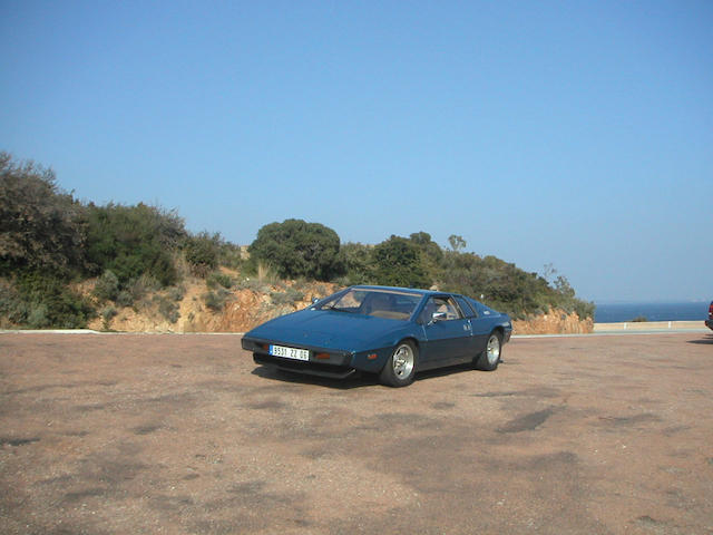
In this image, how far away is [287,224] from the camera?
29234mm

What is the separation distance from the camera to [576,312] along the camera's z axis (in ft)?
111

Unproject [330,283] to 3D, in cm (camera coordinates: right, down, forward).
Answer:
(-105, 65, 2736)

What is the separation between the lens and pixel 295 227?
2897 centimetres

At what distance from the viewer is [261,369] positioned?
30.3 ft

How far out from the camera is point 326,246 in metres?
27.6

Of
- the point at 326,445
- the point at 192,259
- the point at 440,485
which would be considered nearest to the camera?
the point at 440,485

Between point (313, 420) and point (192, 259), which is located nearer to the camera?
point (313, 420)

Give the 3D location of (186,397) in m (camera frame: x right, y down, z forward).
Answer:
(-1.78, 1.36, 7.18)

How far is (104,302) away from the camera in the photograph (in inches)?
731

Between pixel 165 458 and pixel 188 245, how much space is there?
62.8 feet

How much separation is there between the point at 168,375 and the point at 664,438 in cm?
556

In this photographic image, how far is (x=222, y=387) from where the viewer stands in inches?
309

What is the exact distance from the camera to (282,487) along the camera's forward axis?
15.1 feet

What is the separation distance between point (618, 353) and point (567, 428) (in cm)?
789

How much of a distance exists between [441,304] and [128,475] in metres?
6.19

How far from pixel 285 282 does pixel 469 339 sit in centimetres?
1574

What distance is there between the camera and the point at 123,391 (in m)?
7.26

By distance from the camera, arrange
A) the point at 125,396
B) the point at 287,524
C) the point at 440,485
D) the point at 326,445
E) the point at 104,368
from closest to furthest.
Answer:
the point at 287,524
the point at 440,485
the point at 326,445
the point at 125,396
the point at 104,368

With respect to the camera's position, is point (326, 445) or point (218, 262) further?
point (218, 262)

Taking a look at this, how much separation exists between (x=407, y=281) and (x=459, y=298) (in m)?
19.9

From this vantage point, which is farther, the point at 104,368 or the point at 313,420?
the point at 104,368

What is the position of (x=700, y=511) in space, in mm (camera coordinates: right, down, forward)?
(2268, 1606, 4516)
